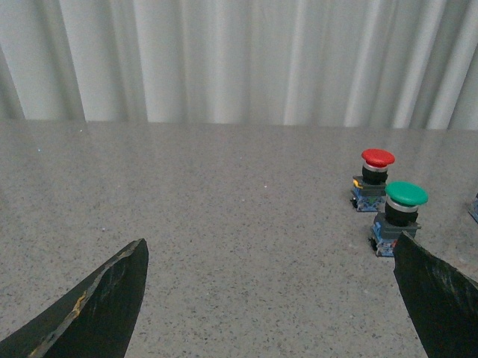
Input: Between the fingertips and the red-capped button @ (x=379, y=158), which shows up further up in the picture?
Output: the red-capped button @ (x=379, y=158)
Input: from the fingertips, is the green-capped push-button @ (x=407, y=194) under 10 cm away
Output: no
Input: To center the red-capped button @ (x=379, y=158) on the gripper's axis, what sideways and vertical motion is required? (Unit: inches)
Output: right by 6.3 in, down by 3.3 in
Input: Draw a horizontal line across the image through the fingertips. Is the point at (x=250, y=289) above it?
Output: no
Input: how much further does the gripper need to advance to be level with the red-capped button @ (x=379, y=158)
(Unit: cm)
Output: 24.6 cm
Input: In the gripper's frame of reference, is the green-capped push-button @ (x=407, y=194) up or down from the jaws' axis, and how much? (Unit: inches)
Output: down by 3.2 in
